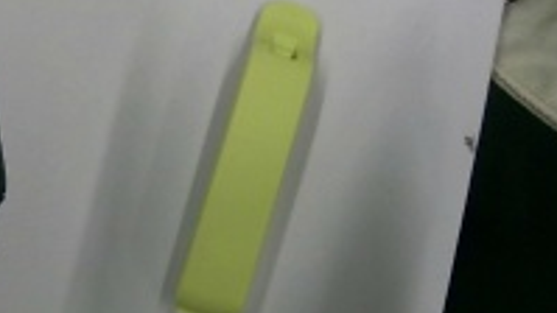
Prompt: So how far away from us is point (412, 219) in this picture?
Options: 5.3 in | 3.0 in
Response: 5.3 in

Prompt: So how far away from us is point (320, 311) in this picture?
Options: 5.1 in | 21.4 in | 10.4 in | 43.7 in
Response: 5.1 in

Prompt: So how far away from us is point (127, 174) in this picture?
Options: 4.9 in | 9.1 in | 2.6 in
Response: 4.9 in

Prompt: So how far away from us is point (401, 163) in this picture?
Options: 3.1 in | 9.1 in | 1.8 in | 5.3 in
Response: 5.3 in

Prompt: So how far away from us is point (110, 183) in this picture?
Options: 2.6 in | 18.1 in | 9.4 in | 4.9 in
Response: 4.9 in

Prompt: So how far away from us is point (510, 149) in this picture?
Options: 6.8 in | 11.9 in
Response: 6.8 in

